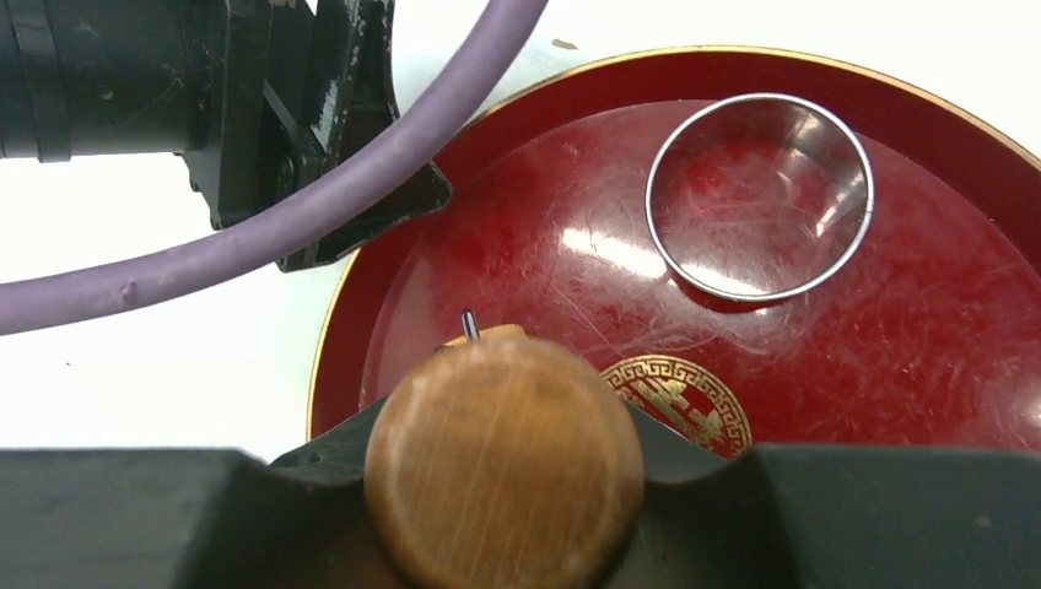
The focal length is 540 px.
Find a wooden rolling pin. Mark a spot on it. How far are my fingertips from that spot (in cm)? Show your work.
Where the fingertips would meet: at (505, 359), depth ~ 14.9 cm
Wooden rolling pin: at (503, 459), depth ~ 6.6 cm
Ahead = object depth - fingertip depth = 6.6 - 14.9 = -8.3 cm
Right of the fingertips ~ 0.1 cm
Down from the fingertips ~ 0.2 cm
Straight-line distance = sqrt(ahead**2 + right**2 + down**2) = sqrt((-8.3)**2 + 0.1**2 + 0.2**2) = 8.3 cm
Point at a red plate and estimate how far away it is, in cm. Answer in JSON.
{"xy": [890, 358], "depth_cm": 19.1}
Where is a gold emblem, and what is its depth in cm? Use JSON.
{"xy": [663, 383], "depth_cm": 21.5}
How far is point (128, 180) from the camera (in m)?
0.331
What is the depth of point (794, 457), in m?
0.035
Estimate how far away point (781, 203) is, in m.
0.207
